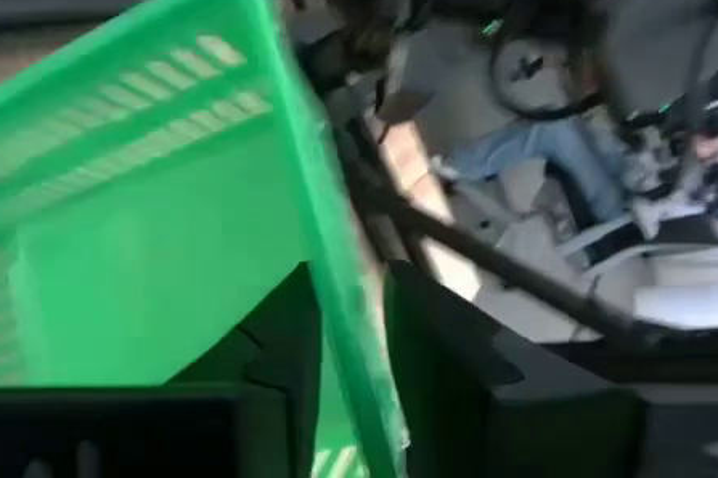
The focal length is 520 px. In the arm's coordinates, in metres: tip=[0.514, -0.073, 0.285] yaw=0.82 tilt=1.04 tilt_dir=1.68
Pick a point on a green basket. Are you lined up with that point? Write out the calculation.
Green basket: at (18, 244)
Where the gripper would land if lowered straight down: (125, 321)
Offset right in the image: about -0.025 m
Offset up in the image: about 0.027 m
Image right, in the arm's axes = (cos(yaw), sin(yaw)) = (cos(0.82), sin(0.82)) = (0.682, 0.731)
Image up, in the arm's axes = (-sin(yaw), cos(yaw)) = (-0.731, 0.682)
Move = offset right * image right + offset up * image up = -0.025 * (0.682, 0.731) + 0.027 * (-0.731, 0.682) = (-0.037, 0.000) m
Goal = tip + move = (0.514, -0.073) + (-0.037, 0.000) = (0.477, -0.073) m
Length of the move = sqrt((-0.037)^2 + 0.000^2) = 0.037 m
Lined up (within 0.02 m)? 0.037 >= 0.02, so no
